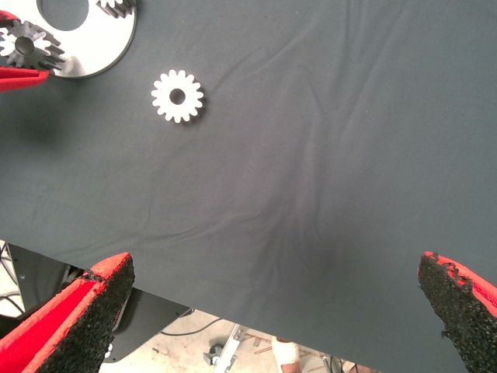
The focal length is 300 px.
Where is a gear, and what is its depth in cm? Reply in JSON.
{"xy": [176, 95], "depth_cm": 31.8}
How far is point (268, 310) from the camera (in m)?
0.389
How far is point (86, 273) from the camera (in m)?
0.081
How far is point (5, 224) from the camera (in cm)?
34.4
